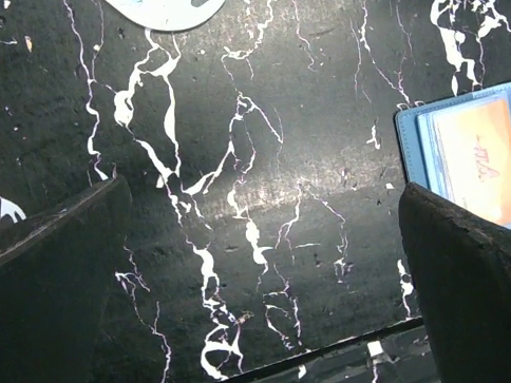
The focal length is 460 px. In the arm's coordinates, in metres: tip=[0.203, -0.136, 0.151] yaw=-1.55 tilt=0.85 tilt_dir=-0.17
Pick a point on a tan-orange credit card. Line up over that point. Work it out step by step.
Tan-orange credit card: pixel (473, 129)
Going straight down, the gripper lands at: (217, 152)
Offset right in the image ≈ 0.170 m
Offset up in the image ≈ 0.013 m
Image right, in the arm's axes = (cos(yaw), sin(yaw)) = (cos(-1.55), sin(-1.55)) = (0.021, -1.000)
Image up, in the arm's axes = (-sin(yaw), cos(yaw)) = (1.000, 0.021)
Move = offset right × image right + offset up × image up = 0.170 × (0.021, -1.000) + 0.013 × (1.000, 0.021) = (0.017, -0.170) m
Goal = tip + move = (0.203, -0.136) + (0.017, -0.170) = (0.220, -0.306) m
Distance to move = √(0.017² + (-0.170)²) = 0.171 m
Lined up already (within 0.02 m)? 0.171 ≥ 0.02, so no
